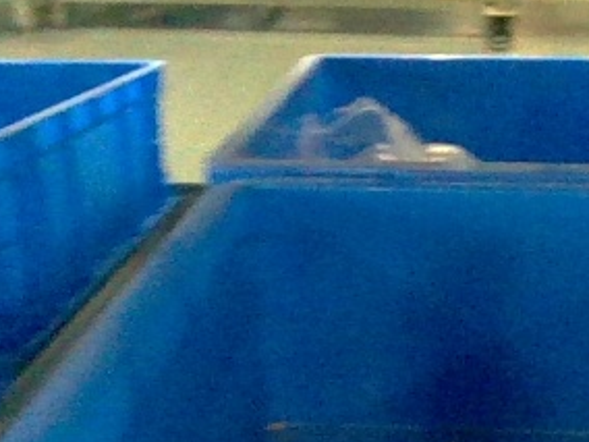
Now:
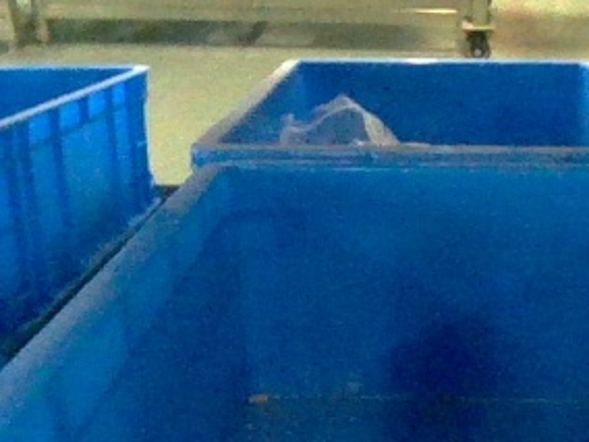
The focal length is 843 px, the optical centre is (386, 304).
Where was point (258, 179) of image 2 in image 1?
[276, 198]
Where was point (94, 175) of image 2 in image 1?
[106, 177]
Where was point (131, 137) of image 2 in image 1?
[145, 136]
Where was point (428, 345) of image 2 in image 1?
[454, 373]
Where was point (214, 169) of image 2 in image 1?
[231, 188]
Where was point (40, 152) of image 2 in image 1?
[49, 158]
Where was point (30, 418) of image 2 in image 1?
out of view
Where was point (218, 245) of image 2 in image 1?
[234, 272]
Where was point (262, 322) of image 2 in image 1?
[279, 347]
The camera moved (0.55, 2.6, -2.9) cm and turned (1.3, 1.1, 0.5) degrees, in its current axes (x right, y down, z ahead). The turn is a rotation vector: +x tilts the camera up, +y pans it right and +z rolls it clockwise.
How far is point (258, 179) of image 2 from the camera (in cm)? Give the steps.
Match in image 1: (276, 198)
Lens distortion: small
Without the rotation = (276, 198) rotated by (-1.3, -1.1, -0.5) degrees = (259, 218)
Disparity in y = 218 − 179 = 39 px
Pixels from centre = 218 − 304 = -86 px
Depth = (focal length × move down − pixels from centre × move ahead) / disparity = (843 × 2.6 − (-86) × (-2.9)) / 39 = (2191.8 − 249.4) / 39 = 1942.4 / 39 = 49.8 cm
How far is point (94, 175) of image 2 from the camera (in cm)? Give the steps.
Match in image 1: (106, 177)
Lens distortion: small
Without the rotation = (106, 177) rotated by (-1.3, -1.1, -0.5) degrees = (88, 198)
Disparity in y = 198 − 175 = 23 px
Pixels from centre = 198 − 304 = -106 px
Depth = (focal length × move down − pixels from centre × move ahead) / disparity = (843 × 2.6 − (-106) × (-2.9)) / 23 = (2191.8 − 307.4) / 23 = 1884.4 / 23 = 81.9 cm
